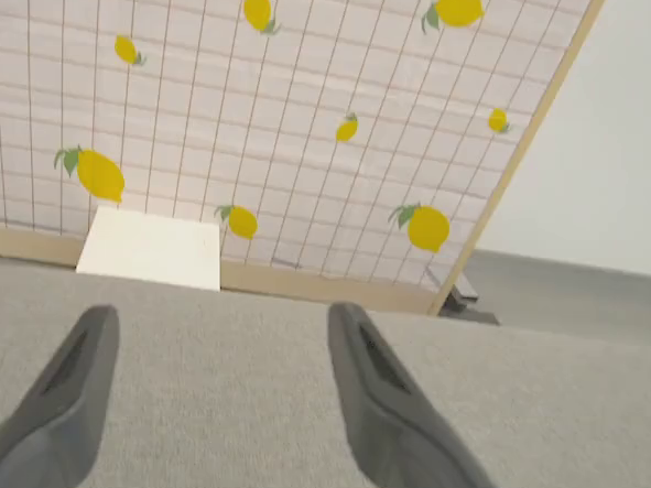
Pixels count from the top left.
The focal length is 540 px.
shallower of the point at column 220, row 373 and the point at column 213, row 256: The point at column 220, row 373
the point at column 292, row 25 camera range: 0.77 meters
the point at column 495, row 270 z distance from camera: 1.30 meters
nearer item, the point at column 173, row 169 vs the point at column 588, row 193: The point at column 173, row 169
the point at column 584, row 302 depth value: 1.28 meters
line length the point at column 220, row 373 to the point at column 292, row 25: 0.56 meters
